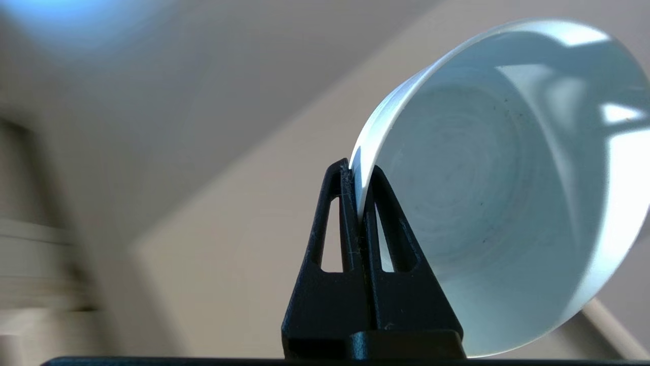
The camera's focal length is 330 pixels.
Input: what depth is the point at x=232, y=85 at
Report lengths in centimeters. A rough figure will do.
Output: ~36 centimeters.
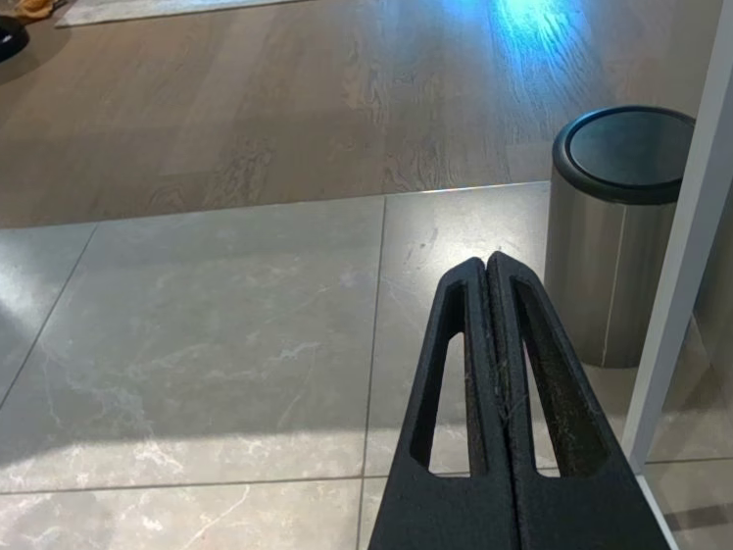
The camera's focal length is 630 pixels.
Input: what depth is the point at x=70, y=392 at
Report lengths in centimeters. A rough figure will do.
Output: ~104 centimeters.
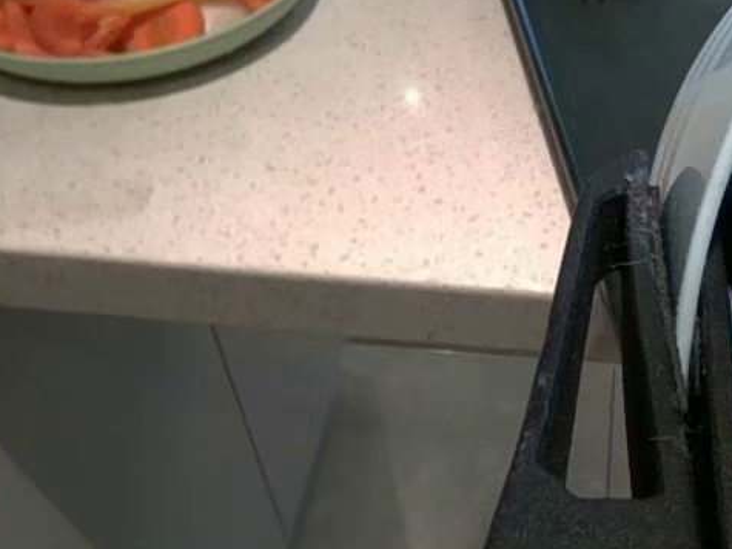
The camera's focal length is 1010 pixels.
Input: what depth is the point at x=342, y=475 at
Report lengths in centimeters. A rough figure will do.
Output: ~130 centimeters.
